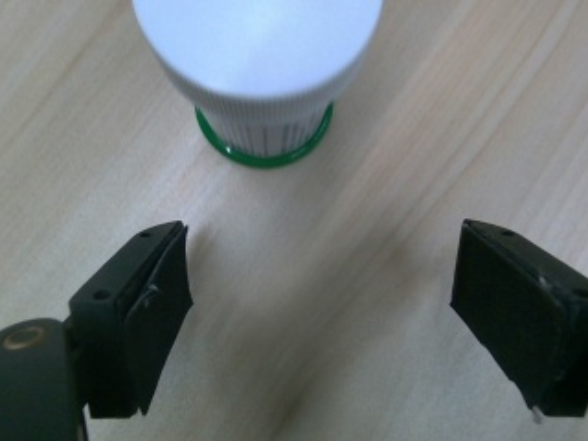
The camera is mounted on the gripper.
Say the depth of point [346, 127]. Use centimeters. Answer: 12.0
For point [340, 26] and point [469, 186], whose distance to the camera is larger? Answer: point [469, 186]
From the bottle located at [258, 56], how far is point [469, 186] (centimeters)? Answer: 8.6
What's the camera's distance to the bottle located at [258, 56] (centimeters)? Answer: 6.1
